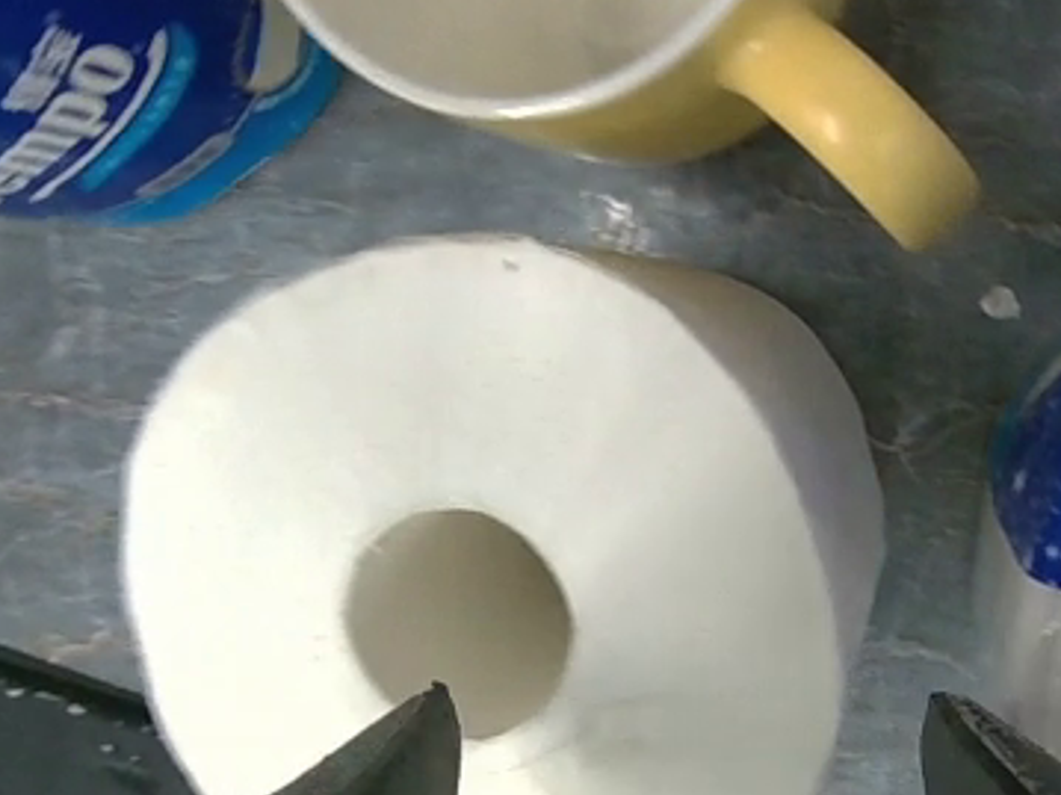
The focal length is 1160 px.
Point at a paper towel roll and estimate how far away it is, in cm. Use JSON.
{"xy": [568, 486], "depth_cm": 15.8}
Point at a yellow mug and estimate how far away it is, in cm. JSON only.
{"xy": [607, 4], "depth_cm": 23.8}
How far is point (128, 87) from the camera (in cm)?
20.3
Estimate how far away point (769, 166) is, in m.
0.242
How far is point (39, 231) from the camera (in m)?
0.281
